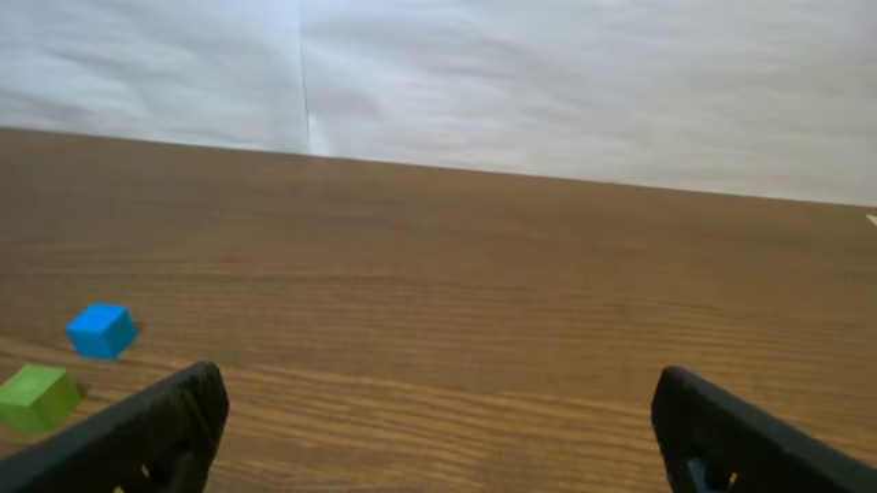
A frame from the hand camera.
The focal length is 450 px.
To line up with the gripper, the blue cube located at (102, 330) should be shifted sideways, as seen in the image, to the right.
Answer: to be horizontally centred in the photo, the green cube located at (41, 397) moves right.
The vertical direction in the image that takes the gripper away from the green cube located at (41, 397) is up.
